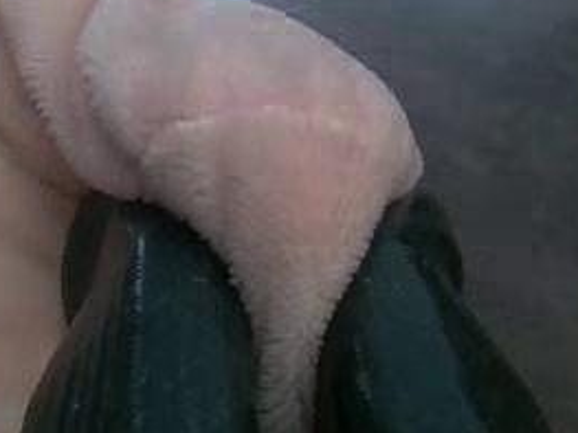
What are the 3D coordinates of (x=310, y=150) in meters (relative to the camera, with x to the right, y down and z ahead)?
(0.002, -0.005, 0.070)

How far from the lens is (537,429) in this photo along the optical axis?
0.063 m

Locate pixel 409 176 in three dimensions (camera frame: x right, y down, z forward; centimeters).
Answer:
(1.1, -0.4, 8.2)

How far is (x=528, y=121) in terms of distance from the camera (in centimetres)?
29.0

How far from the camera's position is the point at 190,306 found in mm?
62

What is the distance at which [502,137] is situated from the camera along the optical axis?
0.281m

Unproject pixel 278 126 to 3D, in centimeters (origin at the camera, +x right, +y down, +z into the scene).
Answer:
(-0.1, -0.7, 7.0)

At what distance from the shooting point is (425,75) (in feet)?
0.984

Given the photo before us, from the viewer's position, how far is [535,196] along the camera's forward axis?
26.4cm

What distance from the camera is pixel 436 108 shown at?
0.938 ft

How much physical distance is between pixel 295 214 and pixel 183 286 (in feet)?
0.034

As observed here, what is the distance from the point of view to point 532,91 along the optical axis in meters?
0.304

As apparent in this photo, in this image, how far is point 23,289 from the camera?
10.3 cm

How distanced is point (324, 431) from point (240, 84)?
0.030 metres

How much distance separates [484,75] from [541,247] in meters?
0.078
